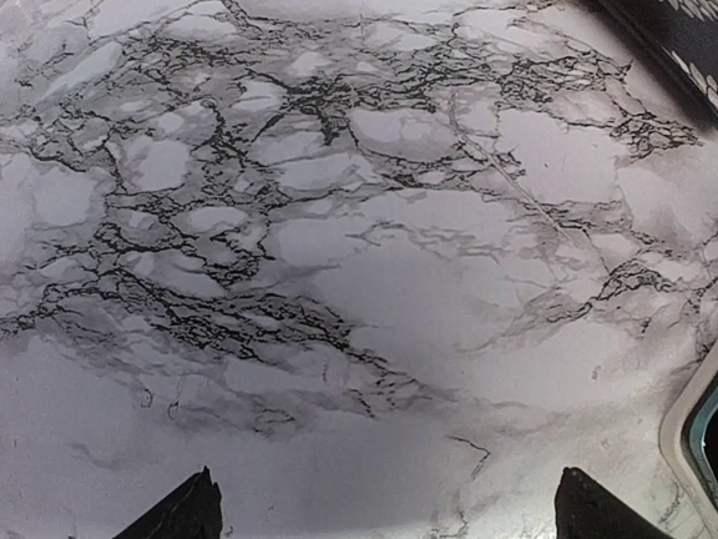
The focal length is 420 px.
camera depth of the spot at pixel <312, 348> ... 13.2 cm
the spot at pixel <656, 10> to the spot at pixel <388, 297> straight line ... 23.4 cm
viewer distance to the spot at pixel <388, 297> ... 13.7 cm
